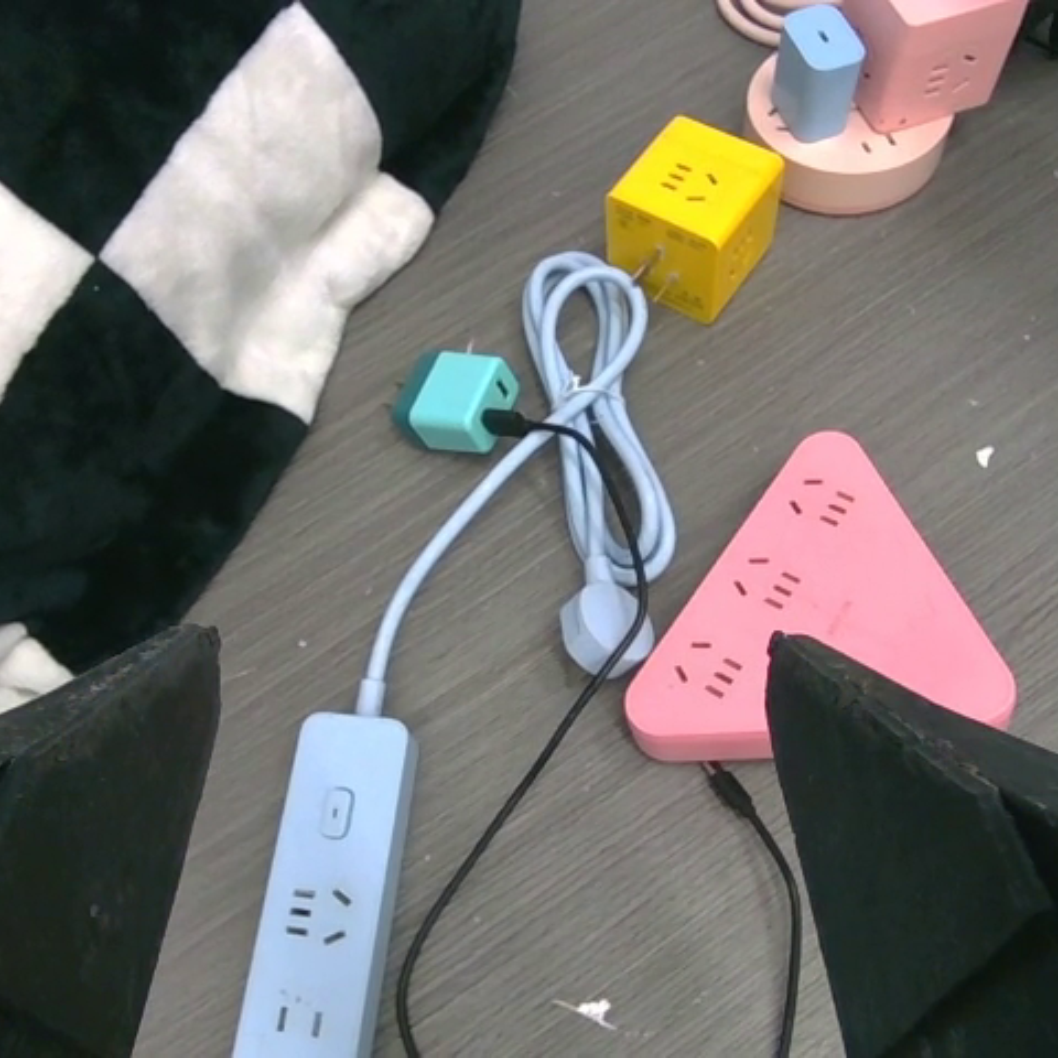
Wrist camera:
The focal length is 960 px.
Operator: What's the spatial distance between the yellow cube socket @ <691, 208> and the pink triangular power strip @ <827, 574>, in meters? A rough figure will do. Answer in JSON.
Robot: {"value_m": 0.17}
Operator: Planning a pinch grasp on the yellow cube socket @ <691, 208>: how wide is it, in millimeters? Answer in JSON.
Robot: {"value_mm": 74}
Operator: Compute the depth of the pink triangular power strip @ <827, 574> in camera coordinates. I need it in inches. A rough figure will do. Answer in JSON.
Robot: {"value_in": 14}
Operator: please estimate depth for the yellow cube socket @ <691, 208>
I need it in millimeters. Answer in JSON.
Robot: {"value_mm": 415}
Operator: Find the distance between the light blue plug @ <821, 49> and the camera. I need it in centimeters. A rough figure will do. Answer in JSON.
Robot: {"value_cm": 43}
